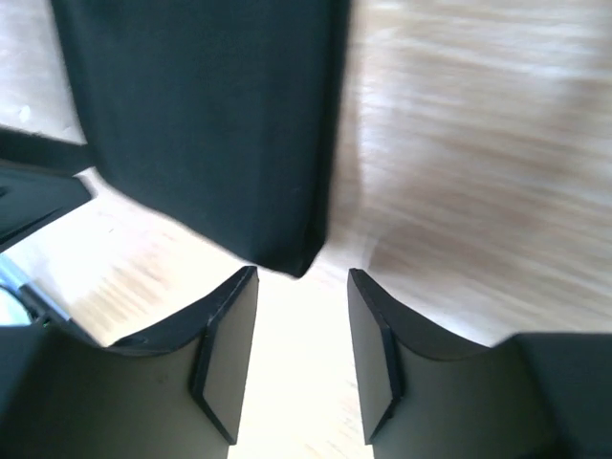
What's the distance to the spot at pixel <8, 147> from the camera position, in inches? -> Estimated at 8.7 in.
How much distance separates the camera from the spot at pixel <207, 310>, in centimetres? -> Roughly 9.5 cm from the viewpoint.
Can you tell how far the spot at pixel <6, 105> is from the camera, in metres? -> Close to 0.317 m.
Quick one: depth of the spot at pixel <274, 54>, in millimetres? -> I'd say 129 mm.
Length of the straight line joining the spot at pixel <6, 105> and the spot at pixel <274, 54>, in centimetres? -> 31.3 cm or so.
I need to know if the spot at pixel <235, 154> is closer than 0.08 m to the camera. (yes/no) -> no
